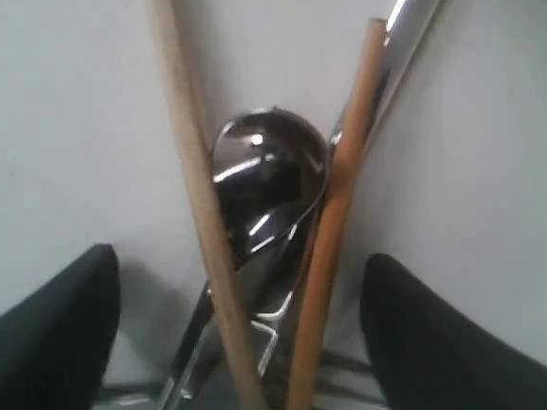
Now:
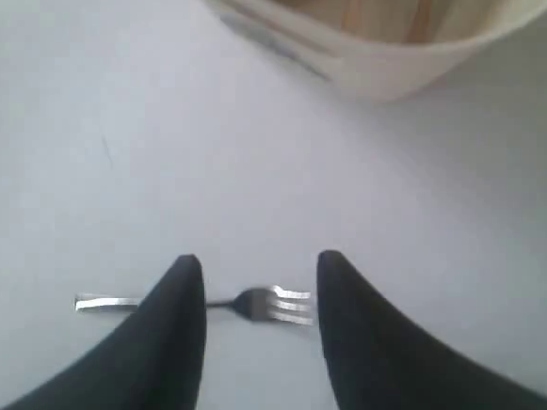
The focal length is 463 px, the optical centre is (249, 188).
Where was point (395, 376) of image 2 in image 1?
on the gripper
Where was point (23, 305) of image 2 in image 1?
out of view
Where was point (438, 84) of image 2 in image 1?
out of view
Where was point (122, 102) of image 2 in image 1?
out of view
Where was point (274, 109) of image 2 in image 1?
out of view
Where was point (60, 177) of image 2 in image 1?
out of view
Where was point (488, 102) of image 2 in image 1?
out of view
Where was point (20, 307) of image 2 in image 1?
out of view
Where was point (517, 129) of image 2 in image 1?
out of view
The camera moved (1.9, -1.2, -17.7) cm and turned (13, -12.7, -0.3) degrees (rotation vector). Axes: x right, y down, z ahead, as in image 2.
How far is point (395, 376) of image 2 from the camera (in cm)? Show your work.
Same point in image 1: it moves with the camera, so can't triangulate
Depth by eye ≈ 7.1 cm
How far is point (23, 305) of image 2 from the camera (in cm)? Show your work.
Same point in image 1: out of view, so can't triangulate
Depth by eye ≈ 31.8 cm
